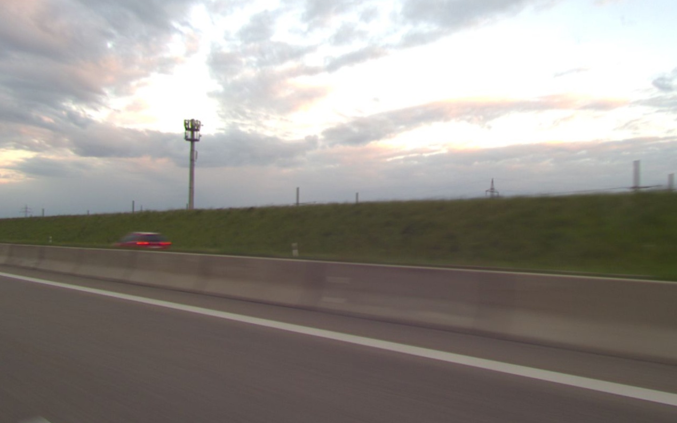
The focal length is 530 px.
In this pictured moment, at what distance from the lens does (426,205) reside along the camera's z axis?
39.1 metres

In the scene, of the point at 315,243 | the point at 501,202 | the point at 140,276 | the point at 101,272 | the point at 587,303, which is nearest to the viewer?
the point at 587,303

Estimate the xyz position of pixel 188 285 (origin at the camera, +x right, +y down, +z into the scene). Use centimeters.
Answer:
(-327, 156, 1184)

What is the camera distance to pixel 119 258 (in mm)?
14649

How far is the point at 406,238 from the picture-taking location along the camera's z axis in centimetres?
3568

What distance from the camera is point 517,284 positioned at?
659 centimetres

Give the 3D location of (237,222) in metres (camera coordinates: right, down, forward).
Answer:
(-9.88, 1.07, 53.19)

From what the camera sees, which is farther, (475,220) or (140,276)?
(475,220)

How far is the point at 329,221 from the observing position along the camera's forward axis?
43.4 metres

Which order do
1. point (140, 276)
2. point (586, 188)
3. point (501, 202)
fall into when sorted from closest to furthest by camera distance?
point (140, 276) → point (586, 188) → point (501, 202)

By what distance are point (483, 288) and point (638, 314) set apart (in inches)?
74.8

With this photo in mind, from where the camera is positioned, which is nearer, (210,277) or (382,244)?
(210,277)

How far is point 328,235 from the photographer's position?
41447 millimetres

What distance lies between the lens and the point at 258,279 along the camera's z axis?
10247mm

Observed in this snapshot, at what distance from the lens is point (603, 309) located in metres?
5.82

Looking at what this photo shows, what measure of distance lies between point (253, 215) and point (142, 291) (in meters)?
41.1

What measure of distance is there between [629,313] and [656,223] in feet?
79.7

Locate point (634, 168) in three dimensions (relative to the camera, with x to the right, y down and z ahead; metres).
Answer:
(26.17, -3.68, 45.56)

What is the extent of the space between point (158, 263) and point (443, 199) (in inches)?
1120

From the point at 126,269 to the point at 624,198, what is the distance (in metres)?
26.4

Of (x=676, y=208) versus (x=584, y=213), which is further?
(x=584, y=213)

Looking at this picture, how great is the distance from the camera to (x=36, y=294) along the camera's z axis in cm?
1209

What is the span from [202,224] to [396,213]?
2528cm
